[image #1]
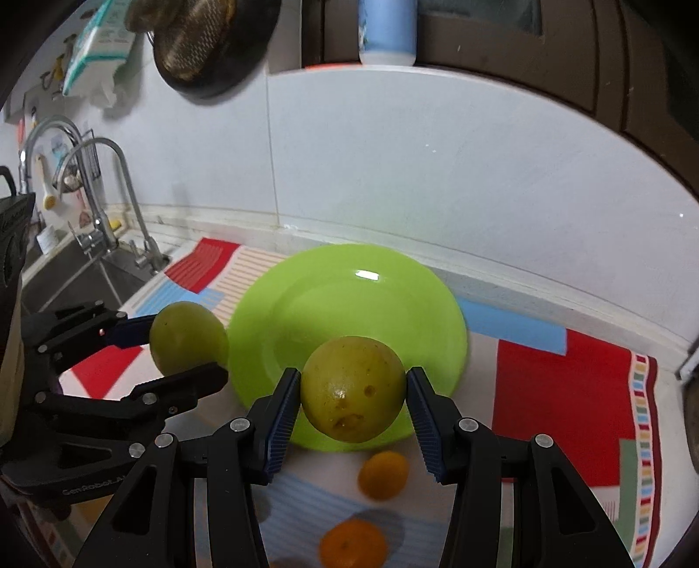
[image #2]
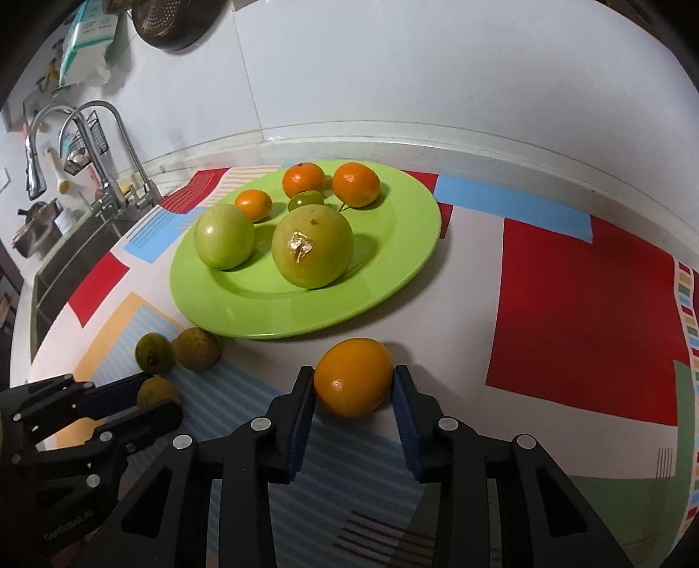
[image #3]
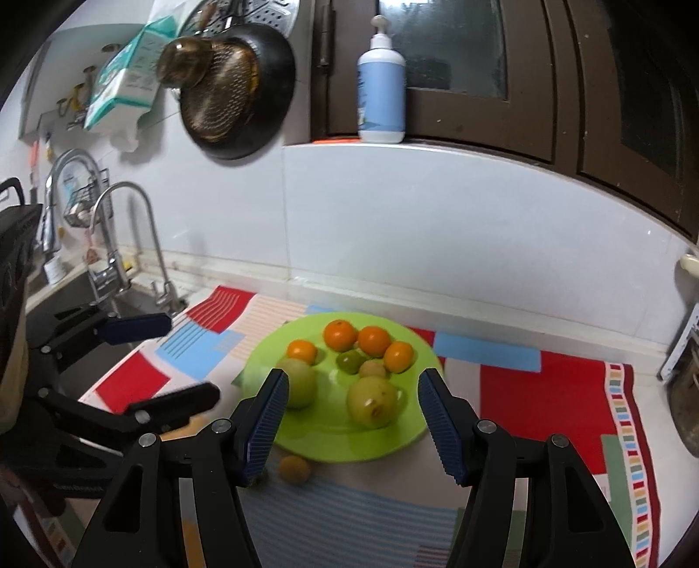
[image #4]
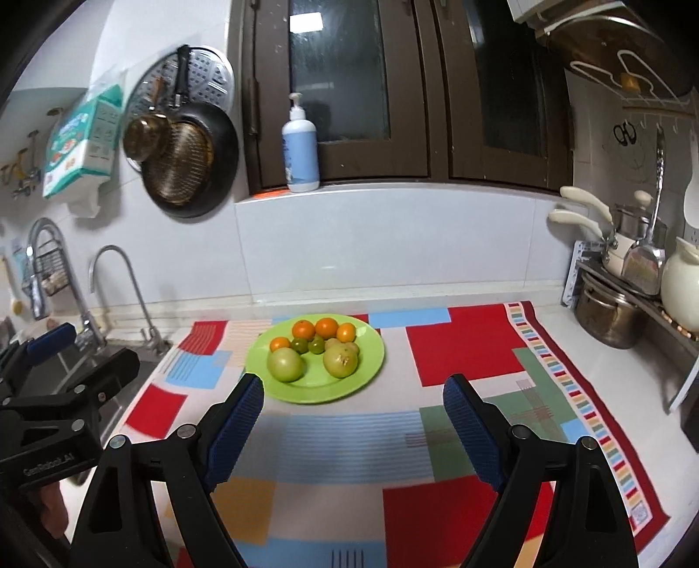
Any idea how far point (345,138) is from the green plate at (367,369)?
42.7 cm
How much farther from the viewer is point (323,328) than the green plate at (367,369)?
7.5 cm
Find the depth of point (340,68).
39.0 cm
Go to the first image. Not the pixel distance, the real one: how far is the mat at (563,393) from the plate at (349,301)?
25.3 cm
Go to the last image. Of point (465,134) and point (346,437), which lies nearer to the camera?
point (346,437)
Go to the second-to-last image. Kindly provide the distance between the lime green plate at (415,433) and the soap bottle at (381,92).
37.3 cm
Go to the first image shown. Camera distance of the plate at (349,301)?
28.3 cm
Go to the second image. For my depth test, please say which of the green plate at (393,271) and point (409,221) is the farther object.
point (409,221)
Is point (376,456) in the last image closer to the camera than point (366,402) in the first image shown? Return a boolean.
false
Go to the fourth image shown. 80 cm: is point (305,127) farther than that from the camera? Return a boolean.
false
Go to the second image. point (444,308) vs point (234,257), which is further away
point (234,257)
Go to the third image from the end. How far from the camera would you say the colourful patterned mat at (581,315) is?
13.2 cm
